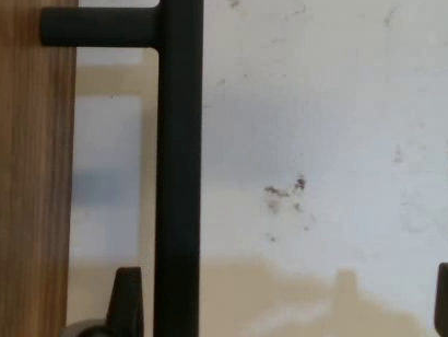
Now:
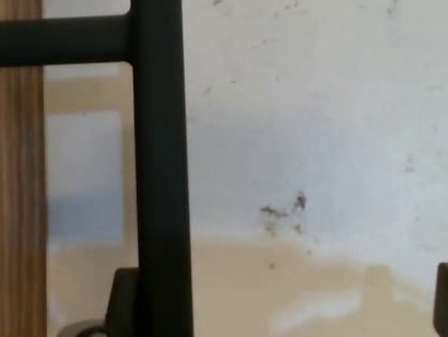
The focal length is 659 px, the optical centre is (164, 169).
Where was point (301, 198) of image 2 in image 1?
[300, 180]
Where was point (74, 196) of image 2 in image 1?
[98, 170]
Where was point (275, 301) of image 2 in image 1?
[273, 271]
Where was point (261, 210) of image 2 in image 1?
[265, 189]
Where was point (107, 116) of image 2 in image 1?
[130, 100]
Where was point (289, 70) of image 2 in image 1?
[294, 68]
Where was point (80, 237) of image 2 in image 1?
[101, 207]
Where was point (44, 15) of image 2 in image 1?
[80, 6]
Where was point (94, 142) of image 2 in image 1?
[118, 123]
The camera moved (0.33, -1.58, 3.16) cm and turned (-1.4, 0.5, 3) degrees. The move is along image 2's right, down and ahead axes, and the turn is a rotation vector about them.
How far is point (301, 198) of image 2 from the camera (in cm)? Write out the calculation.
In image 1: (300, 180)
Lens distortion: small
With the camera's turn undone = (300, 180) rotated by (1.4, -0.5, -3) degrees = (294, 157)
Shift in y = 157 - 198 = -41 px
Pixels from centre = 157 - 169 = -12 px
Depth = (focal length × move down - pixels from centre × move ahead) / shift = (659 × (-1.58) - (-12) × 3.16) / (-41) = (-1041.22 - (-37.92)) / (-41) = -1003.3 / (-41) = 24.5 cm
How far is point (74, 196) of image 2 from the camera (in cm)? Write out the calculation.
In image 1: (98, 170)
Lens distortion: small
With the camera's turn undone = (98, 170) rotated by (1.4, -0.5, -3) degrees = (92, 158)
Shift in y = 158 - 196 = -38 px
Pixels from centre = 158 - 169 = -11 px
Depth = (focal length × move down - pixels from centre × move ahead) / shift = (659 × (-1.58) - (-11) × 3.16) / (-38) = (-1041.22 - (-34.76)) / (-38) = -1006.46 / (-38) = 26.5 cm
